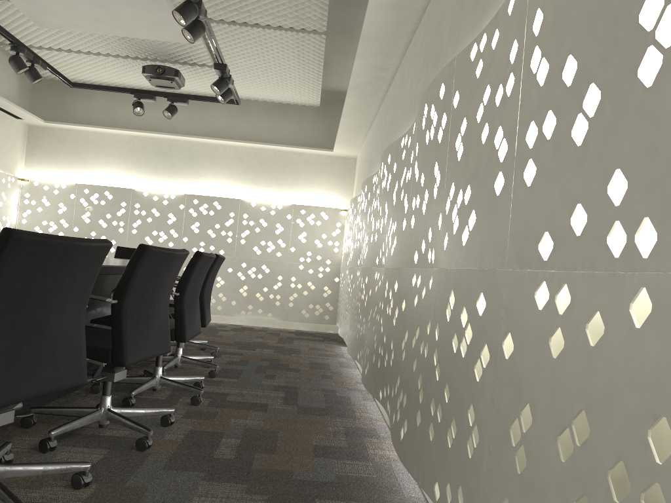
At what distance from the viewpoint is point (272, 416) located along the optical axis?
2.76 meters

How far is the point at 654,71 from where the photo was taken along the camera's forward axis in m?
0.83

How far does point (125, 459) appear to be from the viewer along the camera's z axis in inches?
79.7

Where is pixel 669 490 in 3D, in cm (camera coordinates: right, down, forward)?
(35, 25, 61)

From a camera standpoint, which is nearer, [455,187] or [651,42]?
[651,42]

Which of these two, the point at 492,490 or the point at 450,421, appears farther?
the point at 450,421

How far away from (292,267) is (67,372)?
15.8 feet

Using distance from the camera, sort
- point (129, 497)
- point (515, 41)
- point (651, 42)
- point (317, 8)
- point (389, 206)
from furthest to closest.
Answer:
point (317, 8)
point (389, 206)
point (129, 497)
point (515, 41)
point (651, 42)

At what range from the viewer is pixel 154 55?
17.2ft

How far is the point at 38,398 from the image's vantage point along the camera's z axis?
255 centimetres

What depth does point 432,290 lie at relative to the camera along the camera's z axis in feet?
6.01

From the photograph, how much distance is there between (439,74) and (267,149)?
16.0ft

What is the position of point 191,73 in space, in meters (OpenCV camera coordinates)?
(-1.39, -1.72, 5.63)

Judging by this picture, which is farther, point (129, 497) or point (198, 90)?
point (198, 90)

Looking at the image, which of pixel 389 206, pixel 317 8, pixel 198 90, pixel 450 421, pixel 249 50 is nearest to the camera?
pixel 450 421

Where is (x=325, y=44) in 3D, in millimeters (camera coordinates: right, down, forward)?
(-83, -1805, 5058)

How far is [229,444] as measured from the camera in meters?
2.30

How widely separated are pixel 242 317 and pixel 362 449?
435 cm

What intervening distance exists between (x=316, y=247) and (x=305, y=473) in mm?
4541

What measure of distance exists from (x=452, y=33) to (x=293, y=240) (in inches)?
175

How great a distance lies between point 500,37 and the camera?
4.57ft

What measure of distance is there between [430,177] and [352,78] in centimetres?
214

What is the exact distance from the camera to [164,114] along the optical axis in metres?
4.97
